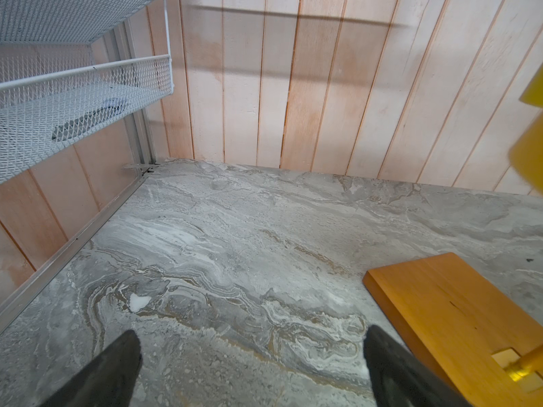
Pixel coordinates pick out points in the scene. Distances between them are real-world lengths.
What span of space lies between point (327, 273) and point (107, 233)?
0.905 feet

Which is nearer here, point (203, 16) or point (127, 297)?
point (127, 297)

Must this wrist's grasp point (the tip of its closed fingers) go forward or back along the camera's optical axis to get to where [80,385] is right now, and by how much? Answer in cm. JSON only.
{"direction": "back", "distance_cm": 3.3}

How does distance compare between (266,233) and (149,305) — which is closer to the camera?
(149,305)

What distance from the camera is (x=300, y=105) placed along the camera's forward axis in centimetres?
42.1

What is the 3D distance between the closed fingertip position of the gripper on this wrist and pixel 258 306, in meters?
0.136

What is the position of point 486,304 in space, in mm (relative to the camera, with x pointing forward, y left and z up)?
(239, -208, -92)

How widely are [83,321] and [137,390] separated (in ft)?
0.272

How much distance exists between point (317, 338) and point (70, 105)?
313 millimetres

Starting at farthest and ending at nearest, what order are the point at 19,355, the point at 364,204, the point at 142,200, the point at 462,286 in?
the point at 364,204 → the point at 142,200 → the point at 462,286 → the point at 19,355

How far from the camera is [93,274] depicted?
22.7cm

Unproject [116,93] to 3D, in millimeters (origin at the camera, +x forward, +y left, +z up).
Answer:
(254, 182, 121)

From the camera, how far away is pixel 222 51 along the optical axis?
37.0cm

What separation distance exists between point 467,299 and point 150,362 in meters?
0.298

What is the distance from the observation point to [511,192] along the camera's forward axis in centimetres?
48.7

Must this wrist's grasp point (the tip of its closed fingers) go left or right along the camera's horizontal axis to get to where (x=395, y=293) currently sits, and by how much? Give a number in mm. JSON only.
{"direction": "right", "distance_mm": 128}

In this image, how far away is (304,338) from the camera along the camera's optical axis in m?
0.205

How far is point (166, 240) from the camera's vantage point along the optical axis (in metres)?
0.276

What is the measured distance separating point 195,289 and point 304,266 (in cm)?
12.4

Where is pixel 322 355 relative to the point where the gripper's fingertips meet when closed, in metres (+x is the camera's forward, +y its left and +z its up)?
(0.102, -0.051, -0.069)

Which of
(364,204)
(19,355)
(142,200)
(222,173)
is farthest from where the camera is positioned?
(222,173)

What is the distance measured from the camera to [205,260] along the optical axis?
0.258 metres

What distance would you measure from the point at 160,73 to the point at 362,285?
34.1cm

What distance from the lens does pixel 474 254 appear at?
316mm

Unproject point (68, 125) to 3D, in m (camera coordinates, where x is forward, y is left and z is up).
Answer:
(0.190, 0.182, 0.065)

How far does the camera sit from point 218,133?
1.437 ft
